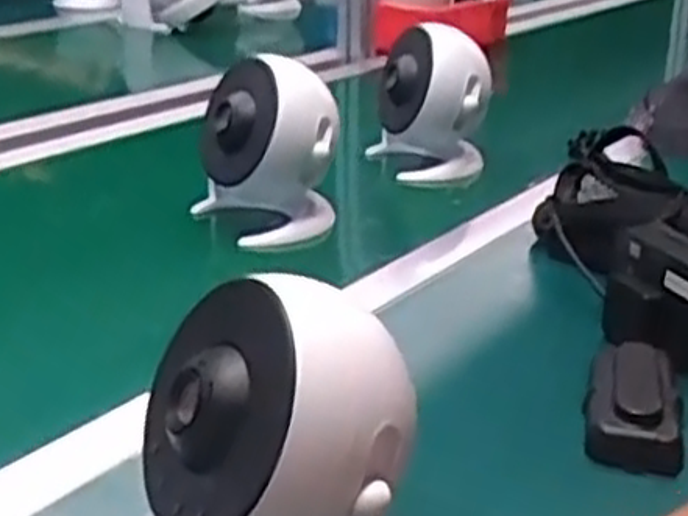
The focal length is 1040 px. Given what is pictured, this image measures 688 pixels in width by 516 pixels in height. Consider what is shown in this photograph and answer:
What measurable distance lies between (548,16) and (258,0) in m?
0.528

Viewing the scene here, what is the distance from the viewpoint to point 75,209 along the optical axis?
0.883 meters

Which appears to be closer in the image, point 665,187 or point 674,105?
point 665,187

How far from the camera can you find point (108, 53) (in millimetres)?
1730

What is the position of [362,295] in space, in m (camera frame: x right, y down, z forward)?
(0.014, 0.028, 0.784)

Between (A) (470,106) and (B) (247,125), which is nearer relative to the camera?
(B) (247,125)

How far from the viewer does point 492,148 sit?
1077mm

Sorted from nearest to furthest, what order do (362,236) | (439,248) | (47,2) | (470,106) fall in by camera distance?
1. (439,248)
2. (470,106)
3. (362,236)
4. (47,2)

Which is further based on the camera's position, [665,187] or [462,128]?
[462,128]

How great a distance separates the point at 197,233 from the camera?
0.899 meters

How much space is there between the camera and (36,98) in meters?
1.927

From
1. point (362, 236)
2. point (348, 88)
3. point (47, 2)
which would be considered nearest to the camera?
point (362, 236)

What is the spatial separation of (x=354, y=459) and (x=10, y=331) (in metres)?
0.613

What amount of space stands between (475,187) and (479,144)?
79 millimetres

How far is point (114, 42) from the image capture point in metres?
1.691

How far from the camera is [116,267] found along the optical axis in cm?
91.9

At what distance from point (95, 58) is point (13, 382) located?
93.5cm

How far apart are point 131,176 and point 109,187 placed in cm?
2.0

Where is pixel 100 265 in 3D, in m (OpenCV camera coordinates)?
(-0.210, 0.007, 0.919)

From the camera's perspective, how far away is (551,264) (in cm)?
78.0

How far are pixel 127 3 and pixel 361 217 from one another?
0.765 m

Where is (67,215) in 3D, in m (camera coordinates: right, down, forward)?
(-0.230, -0.035, 0.886)

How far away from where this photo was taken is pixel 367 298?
31.01 inches
